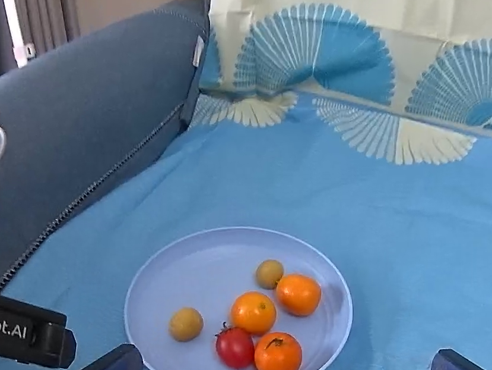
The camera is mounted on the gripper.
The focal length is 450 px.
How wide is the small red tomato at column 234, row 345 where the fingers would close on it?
3.2 cm
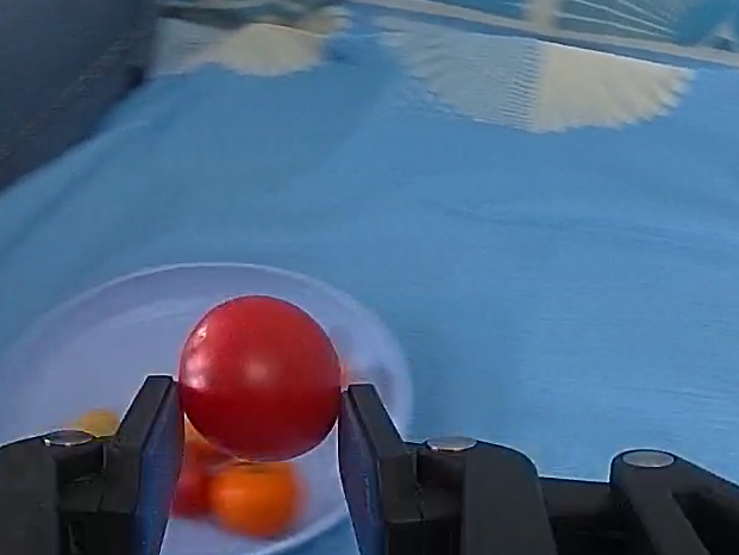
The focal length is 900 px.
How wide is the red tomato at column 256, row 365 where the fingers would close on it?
2.4 cm
